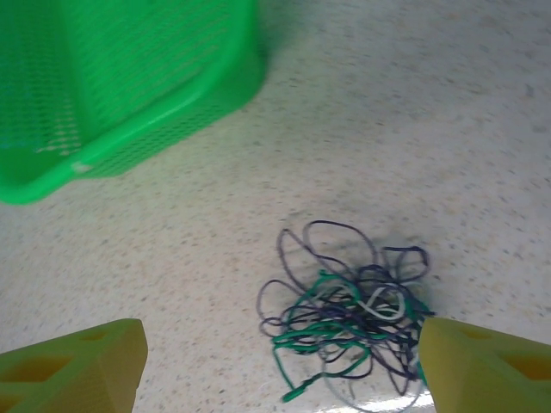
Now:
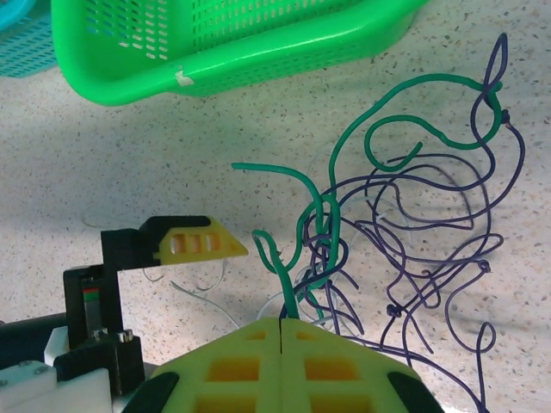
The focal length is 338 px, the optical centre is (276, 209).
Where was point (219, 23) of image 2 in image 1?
[120, 111]
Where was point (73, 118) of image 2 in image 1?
[12, 223]
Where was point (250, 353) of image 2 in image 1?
on the gripper
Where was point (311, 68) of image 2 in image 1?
[197, 129]
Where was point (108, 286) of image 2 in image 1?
moved
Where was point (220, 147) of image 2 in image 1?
[145, 213]
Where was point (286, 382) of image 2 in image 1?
on the gripper
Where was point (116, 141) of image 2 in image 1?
[56, 233]
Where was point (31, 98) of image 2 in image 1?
out of view
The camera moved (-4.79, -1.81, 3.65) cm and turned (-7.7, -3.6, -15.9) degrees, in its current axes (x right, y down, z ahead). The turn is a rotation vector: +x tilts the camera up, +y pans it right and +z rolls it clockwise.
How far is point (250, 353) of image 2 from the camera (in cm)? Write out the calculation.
Same point in image 1: it moves with the camera, so can't triangulate
Estimated depth ≈ 7.1 cm
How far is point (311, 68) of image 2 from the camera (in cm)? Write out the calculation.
Same point in image 1: (197, 129)
Lens distortion: small
Corrected for the turn = (197, 129) rotated by (7.7, 3.6, 15.9) degrees = (248, 64)
Shift in x = 248 − 311 = -63 px
Pixels from centre = 248 − 276 = -28 px
Depth = (focal length × move right − pixels from centre × move ahead) / shift = (338 × (-4.79) − (-28) × 3.65) / (-63) = (-1619.02 − (-102.2)) / (-63) = -1516.82 / (-63) = 24.1 cm
